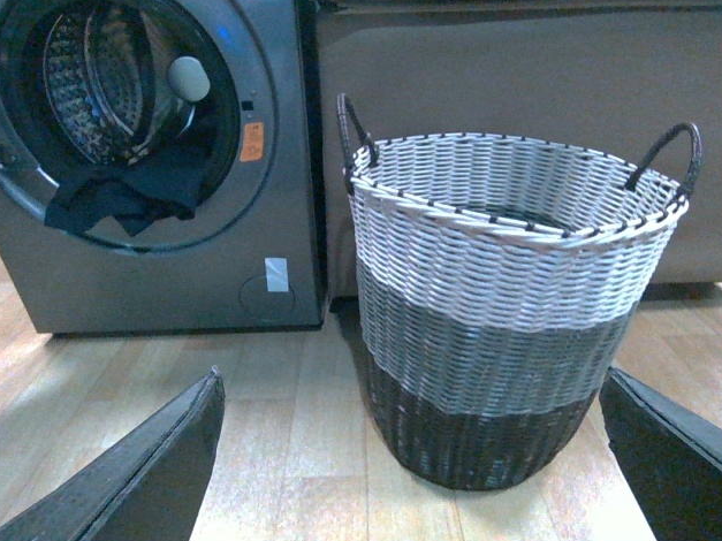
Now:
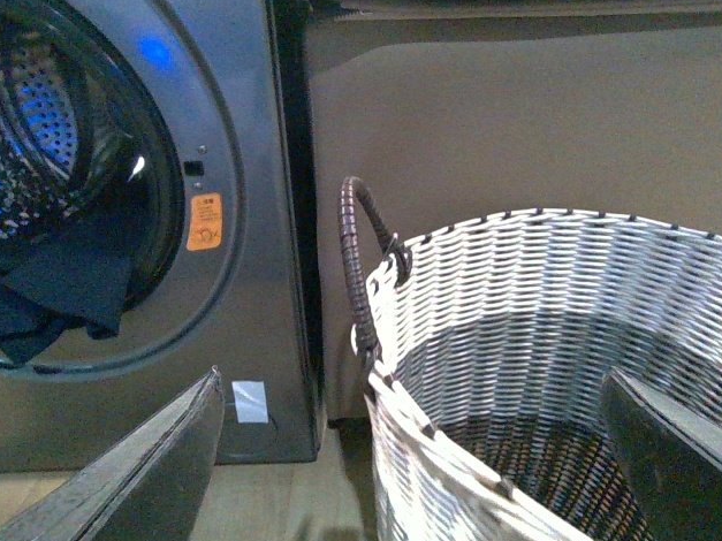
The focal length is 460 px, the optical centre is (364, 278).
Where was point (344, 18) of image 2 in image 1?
[340, 13]
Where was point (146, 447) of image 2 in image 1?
on the gripper
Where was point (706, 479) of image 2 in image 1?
on the gripper
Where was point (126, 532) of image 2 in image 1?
on the gripper
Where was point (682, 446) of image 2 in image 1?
on the gripper
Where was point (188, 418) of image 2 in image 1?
on the gripper
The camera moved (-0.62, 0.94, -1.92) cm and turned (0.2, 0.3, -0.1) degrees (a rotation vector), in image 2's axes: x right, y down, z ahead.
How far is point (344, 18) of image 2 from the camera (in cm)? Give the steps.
Same point in image 1: (340, 13)
Lens distortion: small
Without the rotation = (340, 13) rotated by (-0.2, -0.3, 0.1) degrees = (338, 15)
Parallax in x = 338 − 344 = -6 px, too small to triangulate
Depth ≈ 38.7 cm
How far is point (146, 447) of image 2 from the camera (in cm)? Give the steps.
Same point in image 1: it moves with the camera, so can't triangulate
Depth ≈ 7.3 cm
